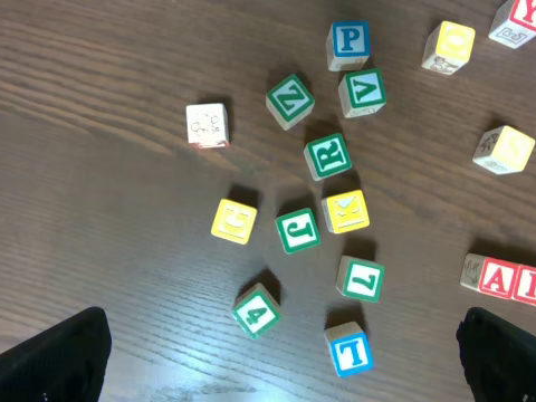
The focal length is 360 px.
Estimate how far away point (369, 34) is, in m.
0.296
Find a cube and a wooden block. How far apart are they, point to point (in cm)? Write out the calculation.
Cube: at (504, 151), depth ≈ 29.8 cm
Wooden block: at (347, 341), depth ≈ 28.9 cm
Difference in the image plane ≈ 20.2 cm
Depth difference = 29.8 - 28.9 = 0.9 cm
Distance = √(difference in the image plane² + depth difference²) = √(20.2² + 0.9²) = 20.2 cm
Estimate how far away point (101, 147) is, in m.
0.317
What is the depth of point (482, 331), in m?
0.083
